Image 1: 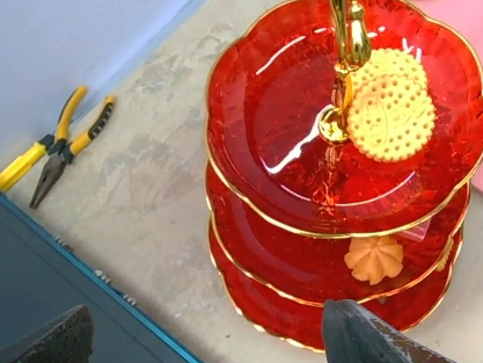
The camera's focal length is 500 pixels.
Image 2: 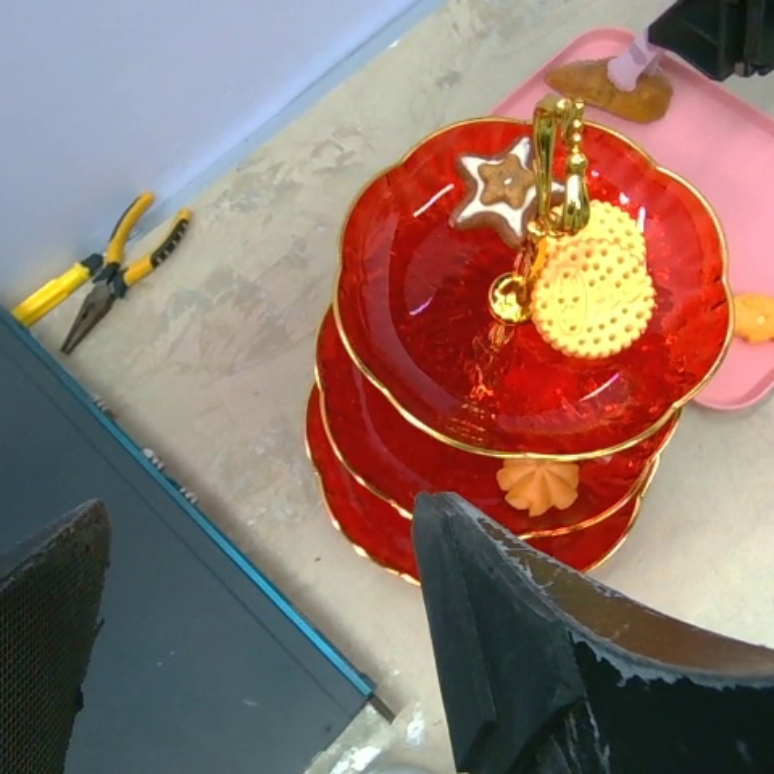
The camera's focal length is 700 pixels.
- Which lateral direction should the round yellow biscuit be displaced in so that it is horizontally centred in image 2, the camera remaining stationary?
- Left
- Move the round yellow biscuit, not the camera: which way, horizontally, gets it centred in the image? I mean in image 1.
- Left
